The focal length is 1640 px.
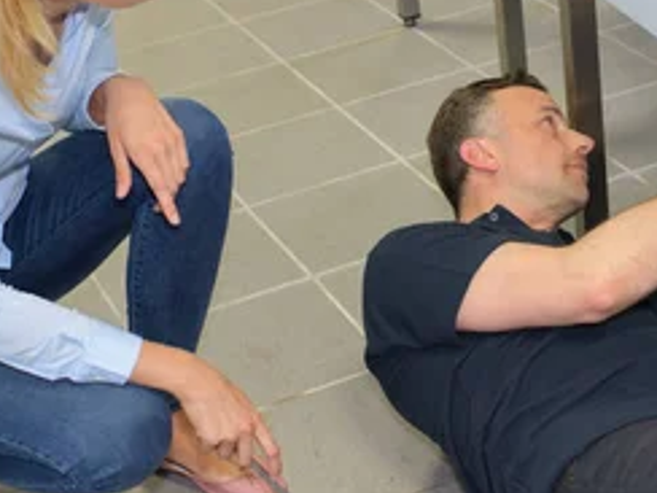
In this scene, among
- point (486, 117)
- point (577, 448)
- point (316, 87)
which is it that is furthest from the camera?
point (316, 87)

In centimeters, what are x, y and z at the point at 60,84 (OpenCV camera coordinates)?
(-28, -17, 178)

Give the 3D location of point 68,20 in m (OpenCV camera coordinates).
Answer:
(-0.27, -0.24, 1.76)

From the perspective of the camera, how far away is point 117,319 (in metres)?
2.40

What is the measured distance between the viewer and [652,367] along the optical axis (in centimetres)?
164

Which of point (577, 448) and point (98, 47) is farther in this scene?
point (98, 47)

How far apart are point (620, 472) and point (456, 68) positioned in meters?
1.66

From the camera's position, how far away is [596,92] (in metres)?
2.24

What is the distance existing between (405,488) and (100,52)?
0.63 meters

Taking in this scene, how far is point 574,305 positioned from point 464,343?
137 millimetres

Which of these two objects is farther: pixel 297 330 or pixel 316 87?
pixel 316 87

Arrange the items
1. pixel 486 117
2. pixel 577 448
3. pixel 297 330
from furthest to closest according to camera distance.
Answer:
pixel 297 330 → pixel 486 117 → pixel 577 448

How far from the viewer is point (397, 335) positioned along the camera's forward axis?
1.69 metres

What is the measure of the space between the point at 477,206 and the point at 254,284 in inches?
27.1

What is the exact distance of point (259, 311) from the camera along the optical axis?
2368 millimetres

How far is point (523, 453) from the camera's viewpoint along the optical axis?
1.58 metres

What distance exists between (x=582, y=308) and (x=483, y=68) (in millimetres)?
1523

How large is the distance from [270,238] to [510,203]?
2.68 feet

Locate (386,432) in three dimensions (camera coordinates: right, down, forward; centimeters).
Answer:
(7, 23, 206)

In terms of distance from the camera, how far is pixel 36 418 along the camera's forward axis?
1.72m

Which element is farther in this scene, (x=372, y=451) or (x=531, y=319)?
(x=372, y=451)

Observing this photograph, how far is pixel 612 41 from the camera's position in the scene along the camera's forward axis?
10.2 ft

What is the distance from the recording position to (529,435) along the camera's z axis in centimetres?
159
